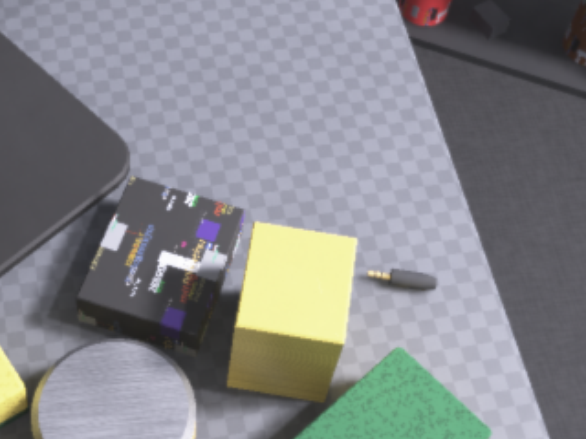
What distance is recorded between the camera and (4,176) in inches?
25.53

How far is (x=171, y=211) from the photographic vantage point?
62.6 centimetres

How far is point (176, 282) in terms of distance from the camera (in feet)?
1.971

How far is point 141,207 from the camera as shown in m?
0.625

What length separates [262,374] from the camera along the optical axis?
0.580 m

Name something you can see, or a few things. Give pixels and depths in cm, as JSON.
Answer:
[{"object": "block", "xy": [292, 311], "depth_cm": 54.4}, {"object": "plug", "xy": [407, 278], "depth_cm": 64.0}]

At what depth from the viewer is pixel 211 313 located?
620 millimetres
